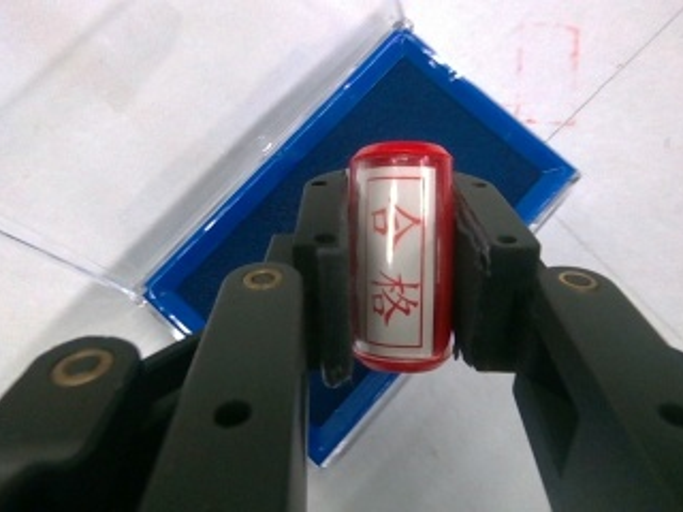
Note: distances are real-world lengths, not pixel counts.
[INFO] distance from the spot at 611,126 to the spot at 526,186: 2.1in
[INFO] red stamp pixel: 402,274
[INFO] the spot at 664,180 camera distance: 6.8in
